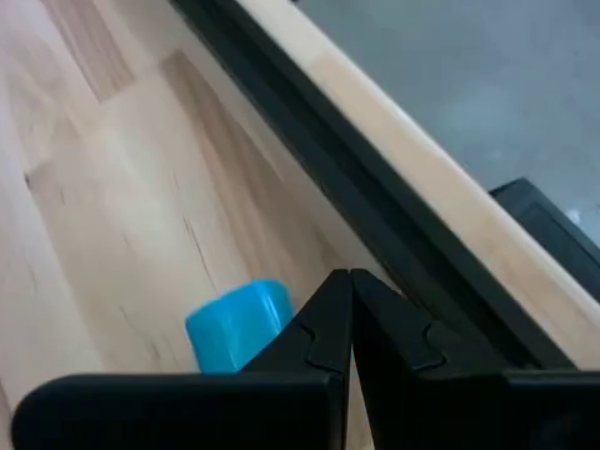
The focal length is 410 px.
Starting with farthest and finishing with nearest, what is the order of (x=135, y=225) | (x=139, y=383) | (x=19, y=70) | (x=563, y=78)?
1. (x=563, y=78)
2. (x=19, y=70)
3. (x=135, y=225)
4. (x=139, y=383)

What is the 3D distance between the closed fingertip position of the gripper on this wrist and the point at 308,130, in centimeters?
5.7

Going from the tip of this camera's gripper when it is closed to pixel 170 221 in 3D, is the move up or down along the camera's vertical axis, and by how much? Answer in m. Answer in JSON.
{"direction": "up", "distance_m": 0.019}

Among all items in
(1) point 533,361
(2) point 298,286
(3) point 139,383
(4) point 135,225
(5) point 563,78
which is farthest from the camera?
(5) point 563,78

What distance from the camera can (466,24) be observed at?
1.089 metres

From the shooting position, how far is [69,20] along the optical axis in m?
0.201

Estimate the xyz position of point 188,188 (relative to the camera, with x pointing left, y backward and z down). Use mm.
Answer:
(41, -152, -14)

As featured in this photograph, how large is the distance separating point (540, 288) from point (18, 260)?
0.179 meters

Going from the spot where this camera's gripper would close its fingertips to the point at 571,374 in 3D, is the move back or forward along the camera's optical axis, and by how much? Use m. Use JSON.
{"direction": "back", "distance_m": 0.074}

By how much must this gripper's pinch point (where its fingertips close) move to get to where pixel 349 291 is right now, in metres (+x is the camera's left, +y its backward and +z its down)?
(0.005, 0.020, -0.003)

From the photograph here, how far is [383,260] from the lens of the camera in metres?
0.115

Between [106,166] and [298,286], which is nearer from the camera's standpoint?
[298,286]

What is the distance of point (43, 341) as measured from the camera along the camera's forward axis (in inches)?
5.70

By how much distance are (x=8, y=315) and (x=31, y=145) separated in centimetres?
7.3

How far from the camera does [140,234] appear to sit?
0.150 m

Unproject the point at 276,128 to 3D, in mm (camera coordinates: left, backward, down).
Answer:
(8, -143, -34)

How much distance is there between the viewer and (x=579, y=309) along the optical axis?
98mm

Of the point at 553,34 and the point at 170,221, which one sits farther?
the point at 553,34

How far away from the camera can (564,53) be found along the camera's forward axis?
3.256ft

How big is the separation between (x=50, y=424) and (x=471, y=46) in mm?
1235

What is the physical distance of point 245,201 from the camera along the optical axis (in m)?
0.144

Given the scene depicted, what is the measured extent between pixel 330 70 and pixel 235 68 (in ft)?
0.126

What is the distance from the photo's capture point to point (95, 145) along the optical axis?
0.556 ft

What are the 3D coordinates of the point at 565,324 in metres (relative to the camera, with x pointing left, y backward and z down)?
(-0.066, -0.098, 0.025)

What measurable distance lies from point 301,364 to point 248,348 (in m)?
0.039

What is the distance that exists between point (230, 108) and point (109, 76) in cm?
6.4

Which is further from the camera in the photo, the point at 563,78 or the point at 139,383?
the point at 563,78
